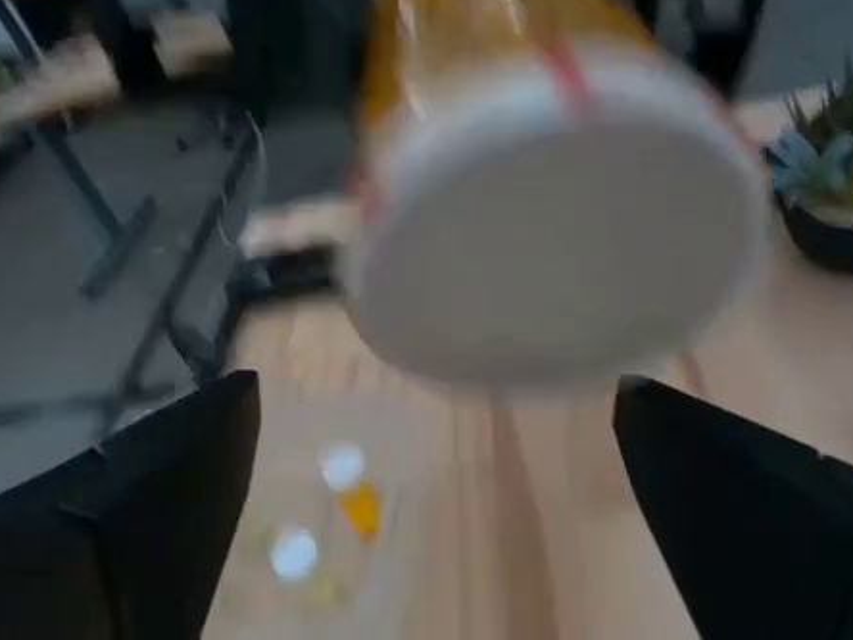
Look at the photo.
Across, is the round white cap located at (550, 254) bigger than 2 centimeters?
[A] Yes [B] No

A

the depth at the round white cap located at (550, 254)?
[A] 6.4 centimeters [B] 3.1 centimeters [C] 13.4 centimeters [D] 27.8 centimeters

A

